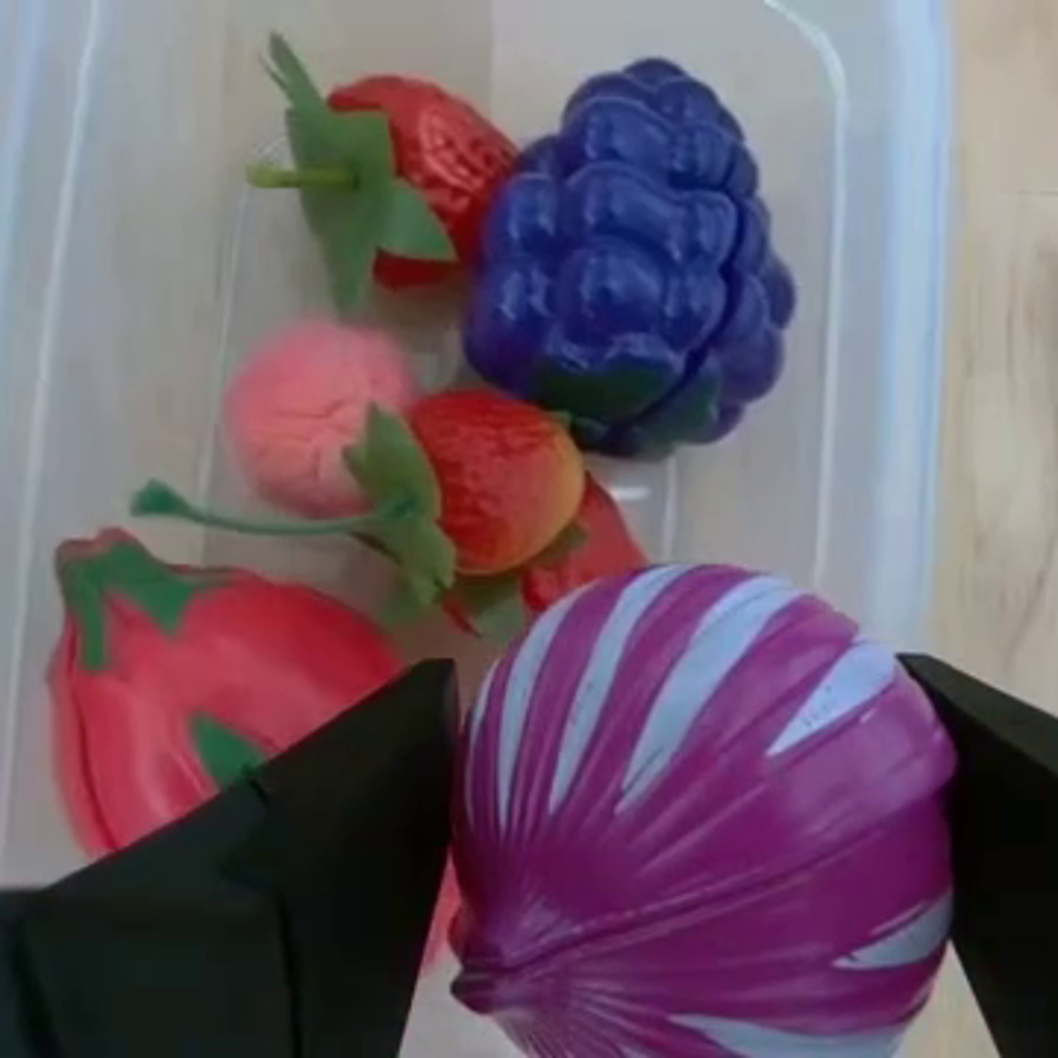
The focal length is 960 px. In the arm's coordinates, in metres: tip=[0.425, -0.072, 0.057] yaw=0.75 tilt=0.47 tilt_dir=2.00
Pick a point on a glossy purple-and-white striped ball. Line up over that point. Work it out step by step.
Glossy purple-and-white striped ball: at (700, 786)
Where the gripper would land: (672, 699)
Error right in the image ≈ -0.005 m (measured parallel to the ground, though from here the point appears right of the landing spot)
Error up in the image ≈ -0.005 m
Image right, in the arm's axes = (cos(yaw), sin(yaw)) = (cos(0.75), sin(0.75)) = (0.732, 0.682)
Image up, in the arm's axes = (-sin(yaw), cos(yaw)) = (-0.682, 0.732)
Move = error right · image right + error up · image up = -0.005 · (0.732, 0.682) + (-0.005) · (-0.682, 0.732) = (0.000, -0.007) m
Goal = tip + move = (0.425, -0.072) + (0.000, -0.007) = (0.425, -0.079) m
Length of the move = √(0.000² + (-0.007)²) = 0.007 m
Lined up already (within 0.02 m)? 0.007 < 0.02, so yes
